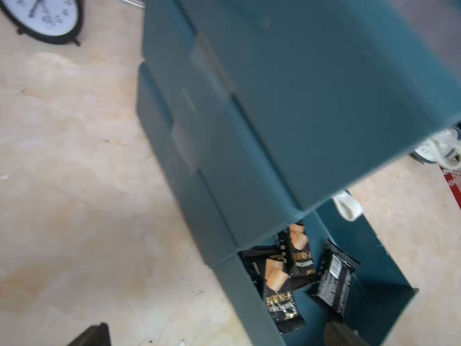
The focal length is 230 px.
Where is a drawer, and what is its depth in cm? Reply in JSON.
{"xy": [217, 245], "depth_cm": 21.4}
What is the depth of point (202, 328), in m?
0.23
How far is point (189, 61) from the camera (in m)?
0.16
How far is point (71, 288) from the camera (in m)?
0.20
